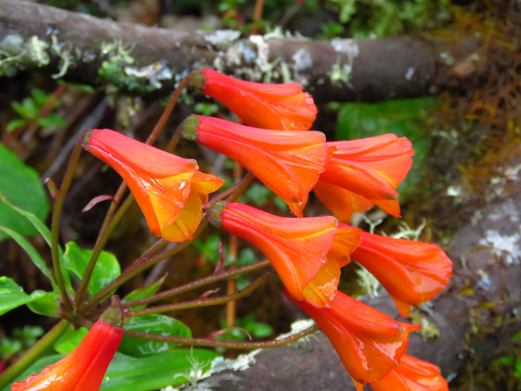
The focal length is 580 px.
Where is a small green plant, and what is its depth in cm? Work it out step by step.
Pixel: (34, 112)
Edge pixels: (12, 109), (63, 117)
Size in the image = sqrt((63 - 12)^2 + (117 - 109)^2) = 52 px
Physical size: about 2.0 cm
Distance from the camera = focal length * physical size / size in the image = 580 * 2.0 / 52 = 22.3 cm
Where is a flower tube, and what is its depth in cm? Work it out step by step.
Pixel: (267, 155)
Edge pixels: (184, 121), (318, 175)
Size in the image = sqrt((318 - 184)^2 + (175 - 121)^2) = 144 px
Physical size: about 3.4 cm
Distance from the camera = focal length * physical size / size in the image = 580 * 3.4 / 144 = 13.7 cm
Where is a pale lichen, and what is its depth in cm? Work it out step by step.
Pixel: (339, 64)
Edge pixels: (339, 83), (347, 38)
Size in the image = sqrt((347 - 339)^2 + (83 - 38)^2) = 46 px
Physical size: about 1.7 cm
Distance from the camera = focal length * physical size / size in the image = 580 * 1.7 / 46 = 21.4 cm
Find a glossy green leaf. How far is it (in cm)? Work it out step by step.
Pixel: (153, 329)
Edge pixels: (119, 345), (185, 324)
Size in the image = sqrt((185 - 119)^2 + (345 - 324)^2) = 69 px
Physical size: about 1.9 cm
Distance from the camera = focal length * physical size / size in the image = 580 * 1.9 / 69 = 16.0 cm
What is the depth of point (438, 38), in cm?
22.3
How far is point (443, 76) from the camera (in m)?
0.219
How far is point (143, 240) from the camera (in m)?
0.245
